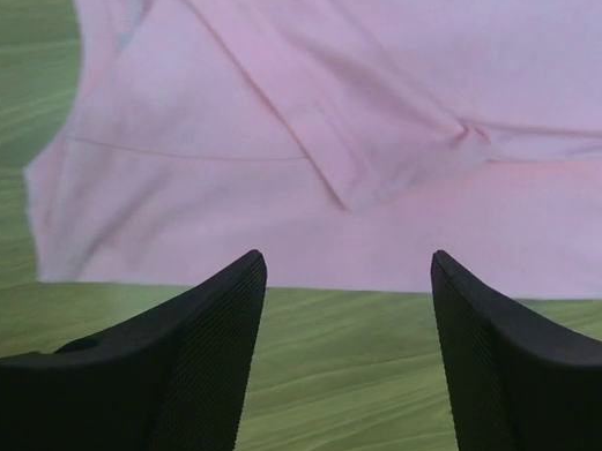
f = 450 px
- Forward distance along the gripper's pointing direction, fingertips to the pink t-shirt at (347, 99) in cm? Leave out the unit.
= 11.4
